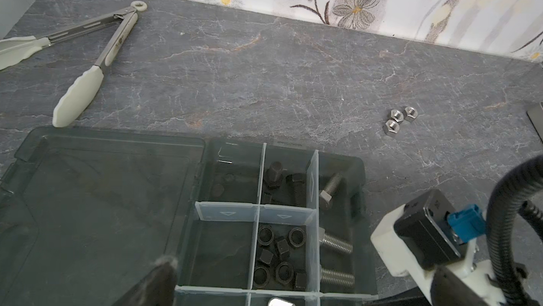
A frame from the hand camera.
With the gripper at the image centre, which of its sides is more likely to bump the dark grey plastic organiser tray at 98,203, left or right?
left
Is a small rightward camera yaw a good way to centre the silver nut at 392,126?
yes
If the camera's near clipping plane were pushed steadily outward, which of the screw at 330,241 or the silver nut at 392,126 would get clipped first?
the screw
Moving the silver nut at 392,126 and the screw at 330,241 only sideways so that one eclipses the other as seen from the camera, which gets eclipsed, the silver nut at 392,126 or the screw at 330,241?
the silver nut
